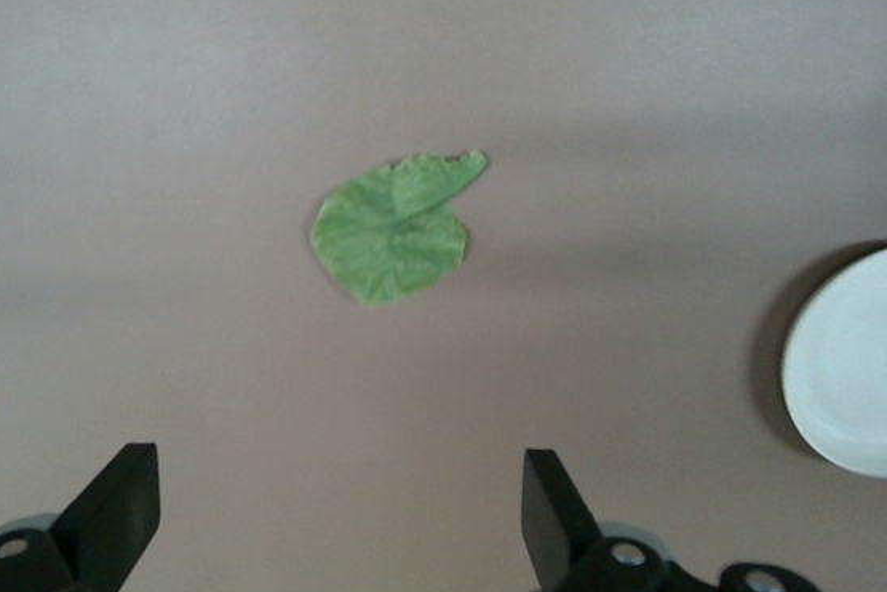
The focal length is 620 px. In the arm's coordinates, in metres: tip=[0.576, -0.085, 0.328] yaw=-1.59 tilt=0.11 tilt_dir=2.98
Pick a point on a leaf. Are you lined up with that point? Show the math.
Leaf: pixel (387, 234)
Going straight down, the gripper lands at: (374, 240)
Offset right in the image ≈ 0.011 m
Offset up in the image ≈ 0.005 m
Image right, in the arm's axes = (cos(yaw), sin(yaw)) = (cos(-1.59), sin(-1.59)) = (-0.019, -1.000)
Image up, in the arm's axes = (-sin(yaw), cos(yaw)) = (1.000, -0.019)
Move = offset right × image right + offset up × image up = 0.011 × (-0.019, -1.000) + 0.005 × (1.000, -0.019) = (0.005, -0.011) m
Goal = tip + move = (0.576, -0.085) + (0.005, -0.011) = (0.581, -0.096) m
Length of the move = √(0.005² + (-0.011)²) = 0.012 m
Lined up (within 0.02 m)? 0.012 < 0.02, so yes
